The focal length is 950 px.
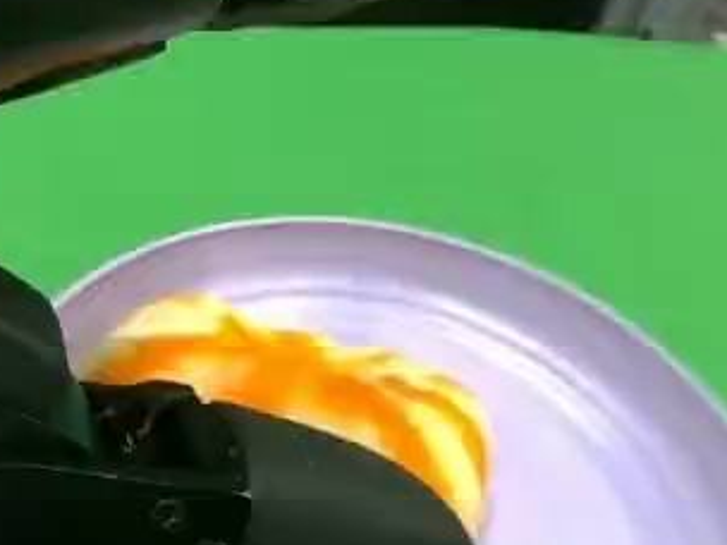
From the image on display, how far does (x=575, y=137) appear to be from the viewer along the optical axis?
1.493ft

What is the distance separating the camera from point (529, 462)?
10.56 inches

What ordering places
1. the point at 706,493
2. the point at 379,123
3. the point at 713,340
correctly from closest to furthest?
1. the point at 706,493
2. the point at 713,340
3. the point at 379,123

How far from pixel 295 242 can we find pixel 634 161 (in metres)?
0.215

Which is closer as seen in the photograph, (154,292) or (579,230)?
(154,292)

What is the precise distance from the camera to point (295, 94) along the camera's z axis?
0.437 meters

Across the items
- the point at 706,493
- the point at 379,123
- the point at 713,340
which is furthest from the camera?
the point at 379,123

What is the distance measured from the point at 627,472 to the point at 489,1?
681 mm

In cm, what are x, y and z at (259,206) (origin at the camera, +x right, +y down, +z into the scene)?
(-4.0, -2.5, 35.3)

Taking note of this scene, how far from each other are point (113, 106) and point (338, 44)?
0.473 feet

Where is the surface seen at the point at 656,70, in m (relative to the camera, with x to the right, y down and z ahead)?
(0.162, -0.114, 0.552)

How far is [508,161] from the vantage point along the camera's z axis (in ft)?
1.390

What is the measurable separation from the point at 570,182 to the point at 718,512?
0.635 feet

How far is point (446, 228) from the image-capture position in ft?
1.205

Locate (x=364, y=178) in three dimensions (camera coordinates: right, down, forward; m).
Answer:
(0.000, -0.039, 0.388)

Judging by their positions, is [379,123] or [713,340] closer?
[713,340]

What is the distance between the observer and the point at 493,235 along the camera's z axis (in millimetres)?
369

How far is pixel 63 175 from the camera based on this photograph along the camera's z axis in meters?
0.344

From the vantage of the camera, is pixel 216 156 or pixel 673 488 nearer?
pixel 673 488

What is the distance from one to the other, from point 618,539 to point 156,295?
140mm

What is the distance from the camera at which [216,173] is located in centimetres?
36.7

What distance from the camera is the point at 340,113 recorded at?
16.98 inches

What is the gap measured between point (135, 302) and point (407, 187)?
155 millimetres
